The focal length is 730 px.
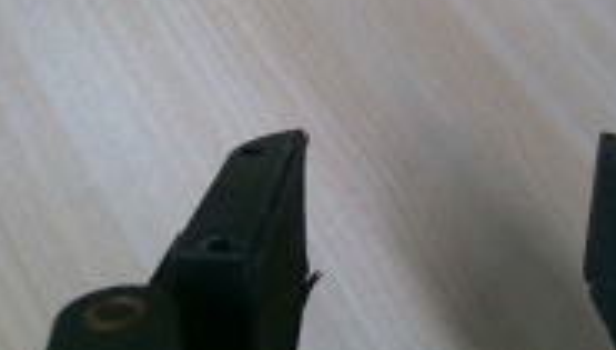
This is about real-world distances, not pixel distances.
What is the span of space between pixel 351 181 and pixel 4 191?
0.08 meters

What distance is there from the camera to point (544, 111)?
5.19 inches

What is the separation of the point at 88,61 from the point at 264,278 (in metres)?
0.10

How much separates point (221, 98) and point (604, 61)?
76 millimetres

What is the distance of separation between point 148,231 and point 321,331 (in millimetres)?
41

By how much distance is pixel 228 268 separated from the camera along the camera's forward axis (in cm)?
7.2

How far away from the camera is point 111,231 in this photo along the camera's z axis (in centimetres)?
15.5

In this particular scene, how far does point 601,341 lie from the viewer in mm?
125

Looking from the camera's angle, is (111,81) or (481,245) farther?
(111,81)

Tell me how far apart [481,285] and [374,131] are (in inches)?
1.39

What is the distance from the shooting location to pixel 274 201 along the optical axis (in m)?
0.09

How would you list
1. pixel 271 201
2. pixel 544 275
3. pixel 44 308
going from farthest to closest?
1. pixel 44 308
2. pixel 544 275
3. pixel 271 201

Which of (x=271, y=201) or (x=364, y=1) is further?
(x=364, y=1)

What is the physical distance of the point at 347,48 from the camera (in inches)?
5.68

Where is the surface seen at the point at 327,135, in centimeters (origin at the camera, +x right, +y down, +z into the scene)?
(0.4, -0.8, 14.4)

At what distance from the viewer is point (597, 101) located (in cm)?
12.9

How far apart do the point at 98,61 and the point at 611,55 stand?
10.6 cm

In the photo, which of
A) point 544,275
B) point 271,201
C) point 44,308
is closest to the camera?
point 271,201

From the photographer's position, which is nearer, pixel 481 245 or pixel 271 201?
pixel 271 201

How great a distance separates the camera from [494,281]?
0.432 feet

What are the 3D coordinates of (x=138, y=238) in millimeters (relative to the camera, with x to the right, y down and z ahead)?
(-34, 13, 153)

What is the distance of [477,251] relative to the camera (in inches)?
5.24

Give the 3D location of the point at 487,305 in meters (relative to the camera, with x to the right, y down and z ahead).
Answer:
(0.033, 0.024, 0.132)
